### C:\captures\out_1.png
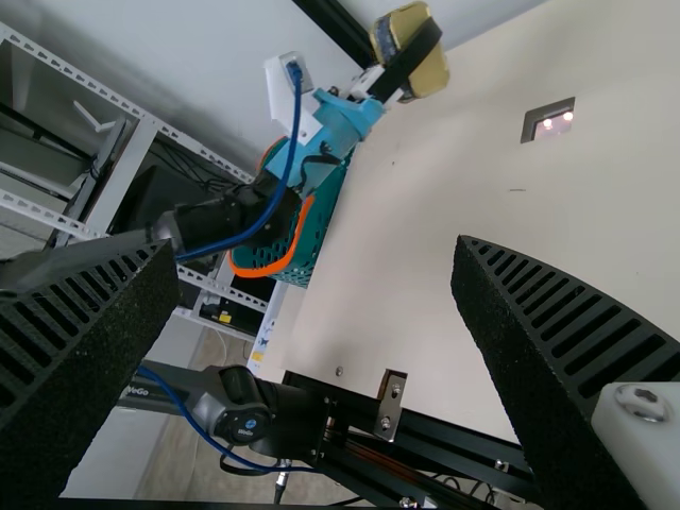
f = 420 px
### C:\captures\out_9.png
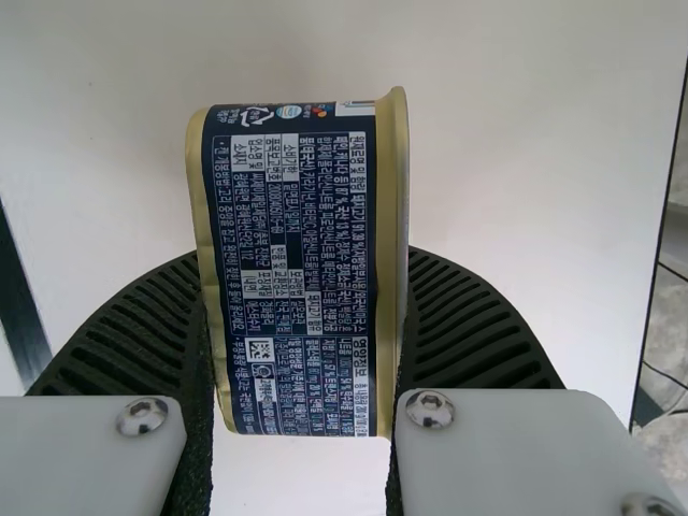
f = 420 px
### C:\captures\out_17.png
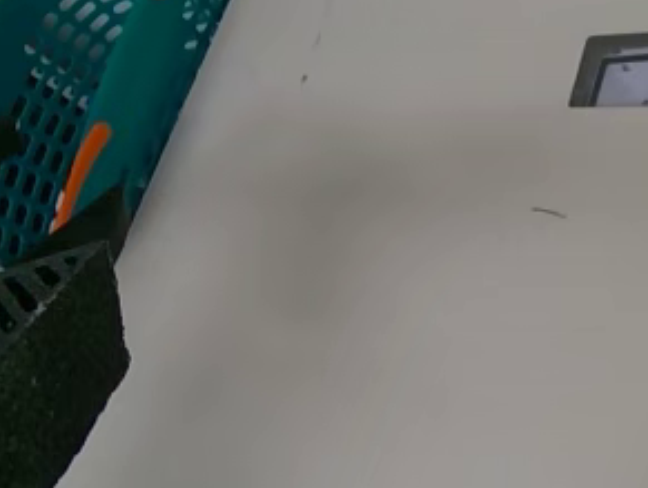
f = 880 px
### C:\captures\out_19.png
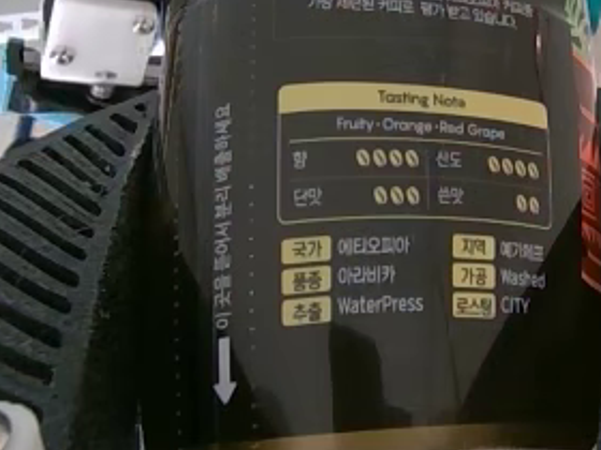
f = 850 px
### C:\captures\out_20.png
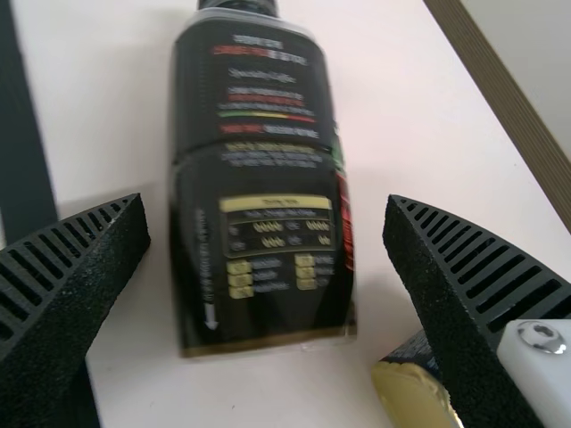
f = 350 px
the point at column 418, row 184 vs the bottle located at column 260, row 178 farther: point at column 418, row 184
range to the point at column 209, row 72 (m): 0.117
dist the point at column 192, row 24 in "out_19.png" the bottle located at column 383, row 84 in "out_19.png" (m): 0.025
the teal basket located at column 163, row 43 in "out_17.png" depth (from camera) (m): 0.763
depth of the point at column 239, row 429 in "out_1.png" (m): 0.508
